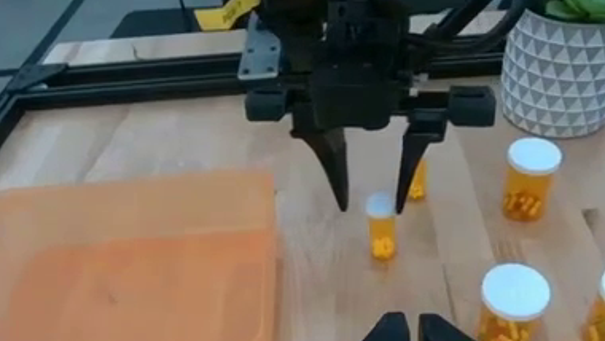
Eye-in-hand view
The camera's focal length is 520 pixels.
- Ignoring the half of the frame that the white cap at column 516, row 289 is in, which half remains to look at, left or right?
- Left
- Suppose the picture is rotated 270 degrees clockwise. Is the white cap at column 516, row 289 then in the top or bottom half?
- Top
